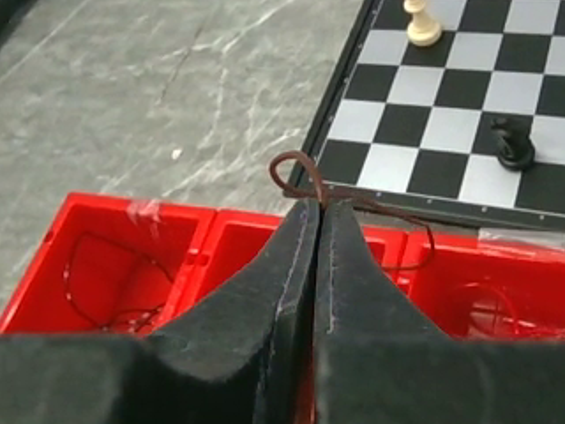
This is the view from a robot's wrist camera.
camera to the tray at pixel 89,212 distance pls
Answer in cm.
~47.6 centimeters
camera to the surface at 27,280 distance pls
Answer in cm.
~45.8 centimeters
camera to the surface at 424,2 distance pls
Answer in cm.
~48.3 centimeters
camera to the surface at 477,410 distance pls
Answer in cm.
~3.2 centimeters
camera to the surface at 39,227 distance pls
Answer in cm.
~59.5 centimeters
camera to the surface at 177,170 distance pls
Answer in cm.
~56.8 centimeters
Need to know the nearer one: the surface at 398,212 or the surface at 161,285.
the surface at 398,212
